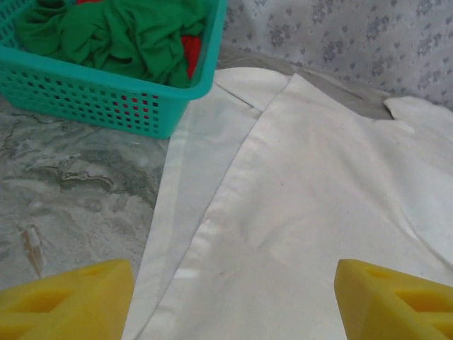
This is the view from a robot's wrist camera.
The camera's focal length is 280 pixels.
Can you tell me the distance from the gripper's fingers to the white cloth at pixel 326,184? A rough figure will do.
32 centimetres
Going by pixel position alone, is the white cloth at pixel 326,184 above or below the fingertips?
above
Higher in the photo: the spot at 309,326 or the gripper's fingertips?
the gripper's fingertips
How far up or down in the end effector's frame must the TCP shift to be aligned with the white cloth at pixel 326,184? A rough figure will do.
11 centimetres down
